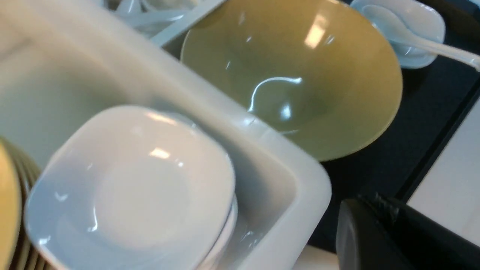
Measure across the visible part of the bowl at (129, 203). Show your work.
Physical size ≈ 13.1 cm
Edge pixels: (34, 187), (234, 187)
Size in the image = 234 - 34 = 200 px
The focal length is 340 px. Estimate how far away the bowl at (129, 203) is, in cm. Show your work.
Distance = focal length * physical size / size in the image = 340 * 13.1 / 200 = 22.3 cm
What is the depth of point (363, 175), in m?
0.38
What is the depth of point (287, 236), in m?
0.21
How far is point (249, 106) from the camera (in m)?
0.40
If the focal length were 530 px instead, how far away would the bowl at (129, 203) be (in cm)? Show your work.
Distance = focal length * physical size / size in the image = 530 * 13.1 / 200 = 34.7 cm
